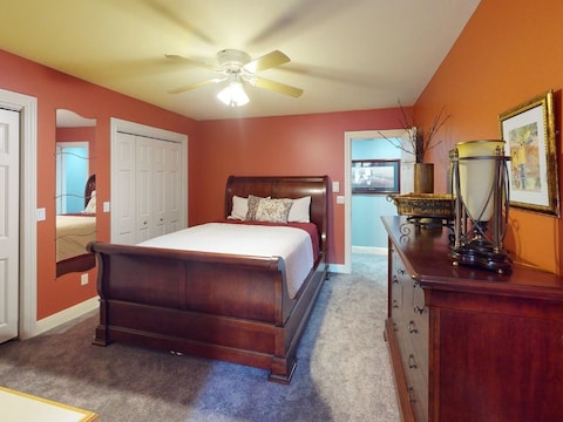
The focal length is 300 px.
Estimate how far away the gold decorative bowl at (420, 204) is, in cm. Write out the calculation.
Edges: (388, 200), (453, 202)
Actual size ≈ 37.9 cm
Apparent size = √((453 - 388)² + (202 - 200)²) = 65 px
Distance from the camera = focal length · actual size / apparent size = 300 · 37.9 / 65 = 174.9 cm
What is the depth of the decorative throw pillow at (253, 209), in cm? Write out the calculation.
Edges: (255, 195), (248, 220)
Actual size ≈ 37.4 cm
Apparent size = √((255 - 248)² + (220 - 195)²) = 26 px
Distance from the camera = focal length · actual size / apparent size = 300 · 37.4 / 26 = 431.5 cm
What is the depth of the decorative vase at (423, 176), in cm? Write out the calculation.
Edges: (423, 162), (423, 193)
Actual size ≈ 24.5 cm
Apparent size = 193 - 162 = 31 px
Distance from the camera = focal length · actual size / apparent size = 300 · 24.5 / 31 = 237.1 cm
